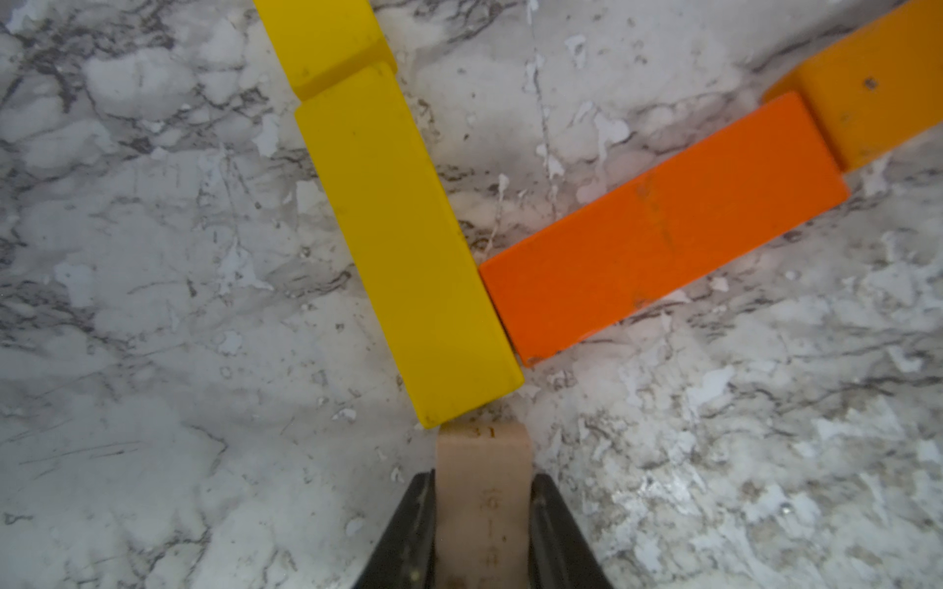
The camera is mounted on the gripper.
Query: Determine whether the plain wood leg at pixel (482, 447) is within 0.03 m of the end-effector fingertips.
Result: Yes
